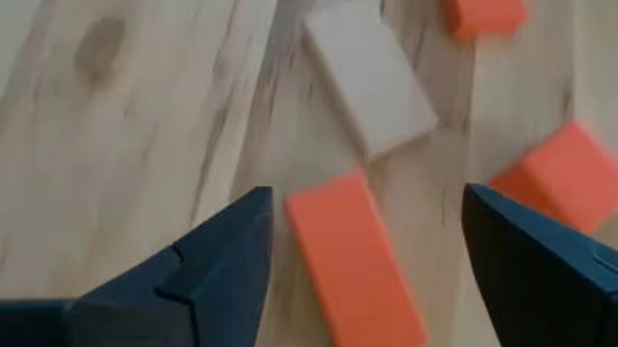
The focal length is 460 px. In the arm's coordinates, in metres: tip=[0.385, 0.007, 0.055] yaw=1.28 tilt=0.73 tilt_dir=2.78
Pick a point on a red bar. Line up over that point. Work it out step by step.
Red bar: pixel (353, 270)
Spot straight below the gripper: (350, 233)
Gap right in the picture ≈ 0.001 m
Gap up in the picture ≈ -0.012 m
Picture right, in the arm's axes = (cos(yaw), sin(yaw)) = (cos(1.28), sin(1.28)) = (0.287, 0.958)
Picture up, in the arm's axes = (-sin(yaw), cos(yaw)) = (-0.958, 0.287)
Move = gap right * picture right + gap up * picture up = 0.001 * (0.287, 0.958) + (-0.012) * (-0.958, 0.287) = (0.012, -0.002) m
New position = tip + move = (0.385, 0.007) + (0.012, -0.002) = (0.397, 0.005) m
Length of the move = sqrt(0.012^2 + (-0.002)^2) = 0.012 m
Lined up already (within 0.02 m)? 0.012 < 0.02, so yes
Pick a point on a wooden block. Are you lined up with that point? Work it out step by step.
Wooden block: pixel (370, 81)
Spot straight below the gripper: (350, 233)
Gap right in the picture ≈ 0.008 m
Gap up in the picture ≈ 0.057 m
Picture right, in the arm's axes = (cos(yaw), sin(yaw)) = (cos(1.28), sin(1.28)) = (0.287, 0.958)
Picture up, in the arm's axes = (-sin(yaw), cos(yaw)) = (-0.958, 0.287)
Move = gap right * picture right + gap up * picture up = 0.008 * (0.287, 0.958) + 0.057 * (-0.958, 0.287) = (-0.052, 0.024) m
New position = tip + move = (0.385, 0.007) + (-0.052, 0.024) = (0.333, 0.031) m
Length of the move = sqrt((-0.052)^2 + 0.024^2) = 0.057 m
Lined up (within 0.02 m)? 0.057 >= 0.02, so no
